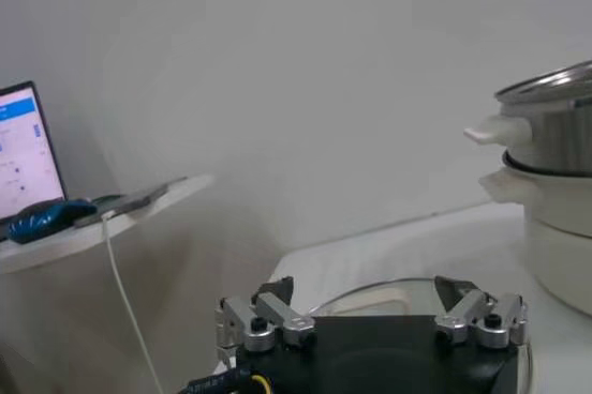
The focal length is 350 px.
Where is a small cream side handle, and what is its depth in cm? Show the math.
Pixel: (504, 131)
Endpoints: (470, 128), (531, 133)
Span in the image = sqrt((531 - 470)**2 + (133 - 128)**2) = 61 px
Real span ~ 6.0 cm
Depth = focal length * real span / span in the image = 350 * 6.0 / 61 = 34.4 cm
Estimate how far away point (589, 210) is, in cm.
28.7
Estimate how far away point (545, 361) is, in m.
0.302
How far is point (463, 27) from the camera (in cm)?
60.7
